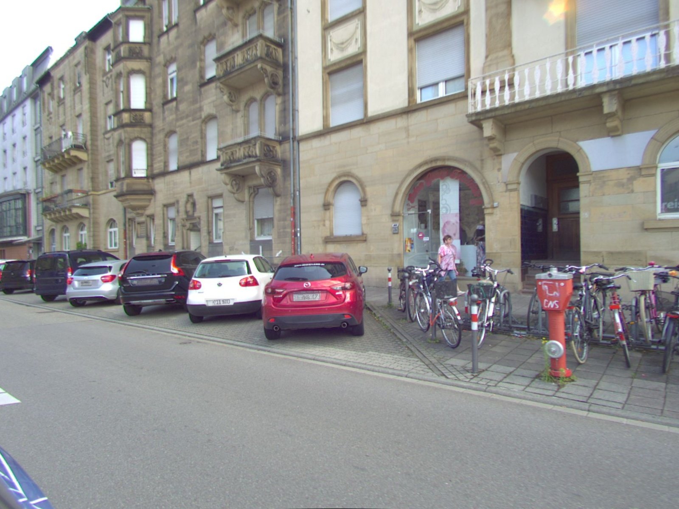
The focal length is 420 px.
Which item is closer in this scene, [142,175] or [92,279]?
[92,279]

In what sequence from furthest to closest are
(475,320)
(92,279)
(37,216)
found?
(37,216) > (92,279) > (475,320)

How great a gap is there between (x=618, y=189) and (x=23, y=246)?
154ft

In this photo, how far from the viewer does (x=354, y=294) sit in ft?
22.9

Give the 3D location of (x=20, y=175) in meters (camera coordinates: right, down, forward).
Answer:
(-30.27, -7.31, 40.14)

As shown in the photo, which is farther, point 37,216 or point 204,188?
point 37,216

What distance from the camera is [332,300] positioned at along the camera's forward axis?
686 centimetres

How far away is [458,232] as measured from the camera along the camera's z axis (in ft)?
39.9

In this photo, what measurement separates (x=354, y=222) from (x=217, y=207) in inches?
318

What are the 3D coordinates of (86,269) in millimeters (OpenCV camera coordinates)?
(-8357, 496, 14018)

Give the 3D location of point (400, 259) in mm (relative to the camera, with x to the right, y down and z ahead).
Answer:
(1878, 147, 12995)

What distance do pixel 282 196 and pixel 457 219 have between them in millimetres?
7117

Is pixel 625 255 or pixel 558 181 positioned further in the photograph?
pixel 558 181

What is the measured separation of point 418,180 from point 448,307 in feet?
24.2

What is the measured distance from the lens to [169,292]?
418 inches

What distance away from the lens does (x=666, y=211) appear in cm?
896

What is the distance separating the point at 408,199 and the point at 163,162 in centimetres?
1485

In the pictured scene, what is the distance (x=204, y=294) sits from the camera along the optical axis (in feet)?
30.0

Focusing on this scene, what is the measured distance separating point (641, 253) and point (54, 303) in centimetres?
1839

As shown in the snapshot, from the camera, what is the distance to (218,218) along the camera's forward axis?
20295mm

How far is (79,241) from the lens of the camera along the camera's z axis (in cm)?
2992

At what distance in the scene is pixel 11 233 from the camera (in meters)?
39.3

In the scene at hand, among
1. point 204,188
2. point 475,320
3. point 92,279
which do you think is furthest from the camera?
point 204,188
